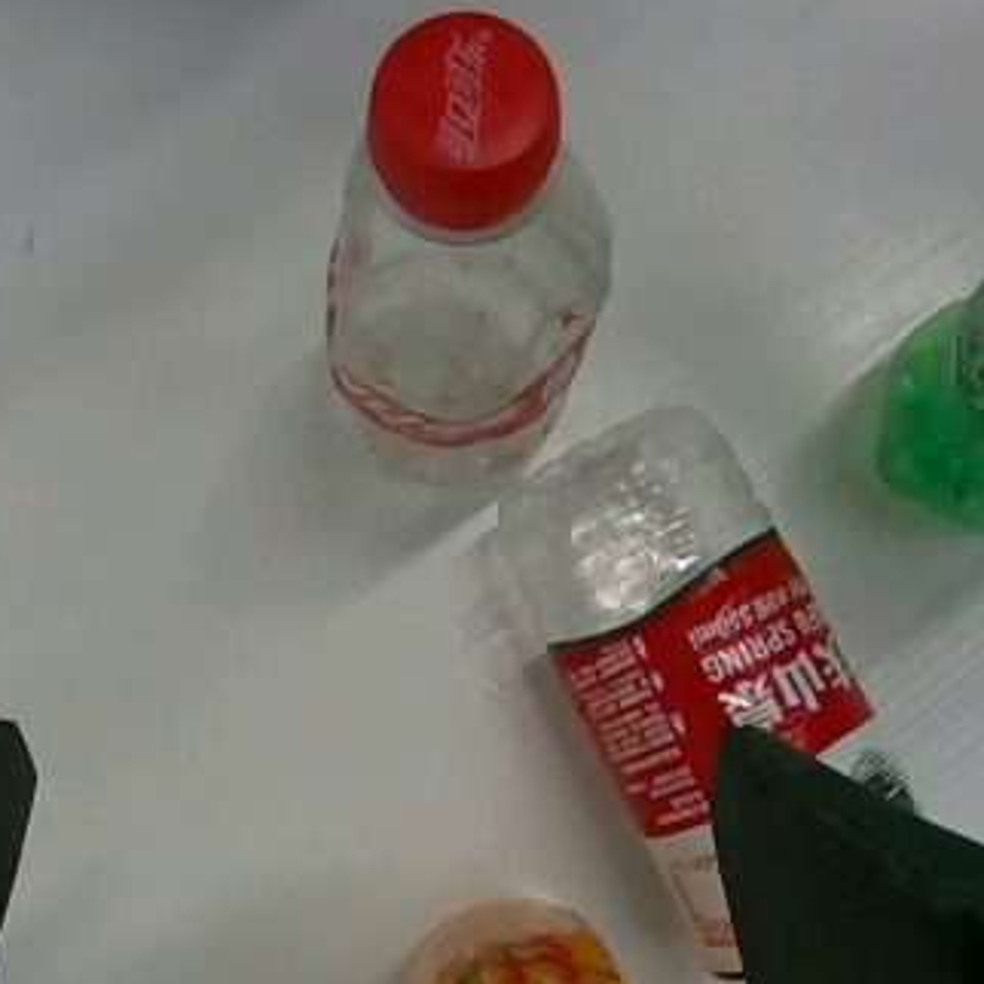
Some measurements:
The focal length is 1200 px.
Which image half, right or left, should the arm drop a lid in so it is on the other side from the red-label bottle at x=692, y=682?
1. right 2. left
2. left

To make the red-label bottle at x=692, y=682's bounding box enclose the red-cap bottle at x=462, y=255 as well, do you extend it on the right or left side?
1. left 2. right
1. left

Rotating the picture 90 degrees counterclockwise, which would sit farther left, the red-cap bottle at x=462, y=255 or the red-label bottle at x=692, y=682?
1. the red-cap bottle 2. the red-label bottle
1. the red-cap bottle

